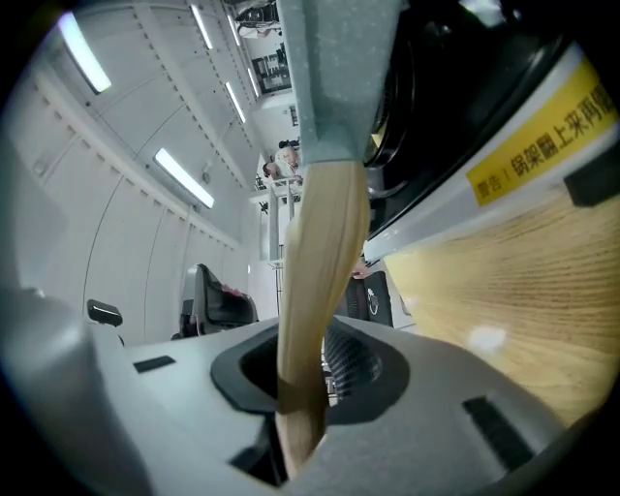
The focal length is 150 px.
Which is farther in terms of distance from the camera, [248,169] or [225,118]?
[248,169]

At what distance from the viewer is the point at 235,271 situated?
325.3cm

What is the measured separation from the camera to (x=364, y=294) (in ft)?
4.397

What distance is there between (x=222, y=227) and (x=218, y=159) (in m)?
1.626

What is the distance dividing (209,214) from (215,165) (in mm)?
1221

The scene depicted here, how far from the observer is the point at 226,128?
2812mm

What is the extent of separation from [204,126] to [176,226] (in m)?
2.188

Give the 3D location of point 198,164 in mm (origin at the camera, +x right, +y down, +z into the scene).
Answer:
(-2152, -1533, 2154)

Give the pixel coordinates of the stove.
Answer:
(501, 123)

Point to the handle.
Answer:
(320, 261)

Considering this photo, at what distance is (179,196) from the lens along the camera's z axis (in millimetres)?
1767

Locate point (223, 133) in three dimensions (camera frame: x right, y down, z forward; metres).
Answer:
(-2.137, -2.706, 2.708)

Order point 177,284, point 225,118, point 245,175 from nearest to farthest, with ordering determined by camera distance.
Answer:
point 177,284 < point 225,118 < point 245,175

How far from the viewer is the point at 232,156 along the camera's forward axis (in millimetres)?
3348

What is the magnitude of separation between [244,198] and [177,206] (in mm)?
2349

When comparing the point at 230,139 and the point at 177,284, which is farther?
the point at 230,139

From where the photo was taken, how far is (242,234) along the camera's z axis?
3.604 meters

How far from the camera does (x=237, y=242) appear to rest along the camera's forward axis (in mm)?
3156

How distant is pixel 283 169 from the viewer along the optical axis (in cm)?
225.3
